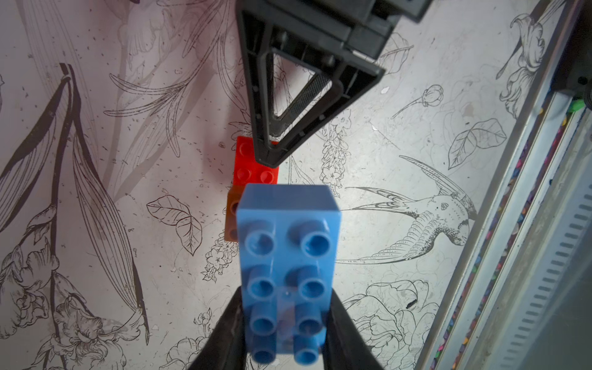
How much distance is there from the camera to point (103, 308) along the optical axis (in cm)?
22.2

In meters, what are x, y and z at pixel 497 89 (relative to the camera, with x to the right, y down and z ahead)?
(0.211, -0.087, 0.207)

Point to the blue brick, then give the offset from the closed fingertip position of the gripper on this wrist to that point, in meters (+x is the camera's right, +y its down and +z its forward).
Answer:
(288, 243), offset (0.000, -0.033, -0.031)

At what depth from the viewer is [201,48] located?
0.594 feet

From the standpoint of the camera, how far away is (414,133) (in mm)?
210

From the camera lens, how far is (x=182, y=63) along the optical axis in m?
0.182

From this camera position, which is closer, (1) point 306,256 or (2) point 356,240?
(1) point 306,256

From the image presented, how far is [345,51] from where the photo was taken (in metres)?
0.084

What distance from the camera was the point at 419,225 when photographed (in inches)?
9.10

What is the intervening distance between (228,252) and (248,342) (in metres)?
0.149

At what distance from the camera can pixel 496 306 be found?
0.258m

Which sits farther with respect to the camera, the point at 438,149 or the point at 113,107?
the point at 438,149

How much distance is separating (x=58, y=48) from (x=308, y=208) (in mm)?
254

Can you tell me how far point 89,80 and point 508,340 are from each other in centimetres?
54.0

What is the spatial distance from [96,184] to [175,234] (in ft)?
0.274

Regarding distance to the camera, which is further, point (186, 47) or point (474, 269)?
point (474, 269)

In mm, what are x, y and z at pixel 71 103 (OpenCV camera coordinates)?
(-189, -65, 182)

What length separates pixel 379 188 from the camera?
0.219m
